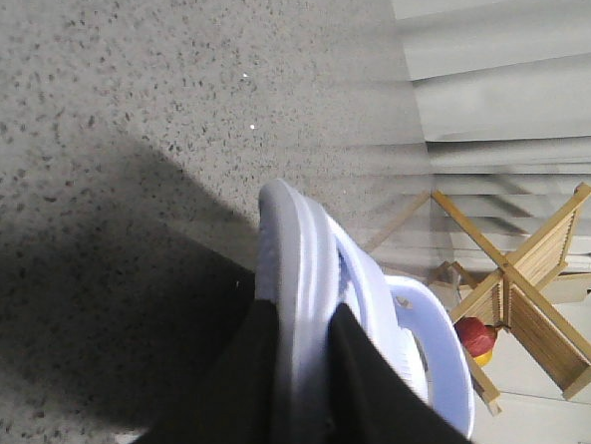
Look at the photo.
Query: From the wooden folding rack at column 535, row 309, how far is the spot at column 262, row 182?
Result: 0.780 m.
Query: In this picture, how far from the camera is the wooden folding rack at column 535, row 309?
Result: 0.895 m.
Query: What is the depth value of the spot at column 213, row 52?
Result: 0.234 m.
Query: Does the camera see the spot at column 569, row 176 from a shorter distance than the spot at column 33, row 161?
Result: No.
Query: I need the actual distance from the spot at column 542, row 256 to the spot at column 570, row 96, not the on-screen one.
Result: 0.421 m.
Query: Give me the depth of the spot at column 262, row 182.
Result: 0.286 m.
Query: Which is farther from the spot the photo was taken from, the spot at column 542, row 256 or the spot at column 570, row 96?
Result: The spot at column 542, row 256.
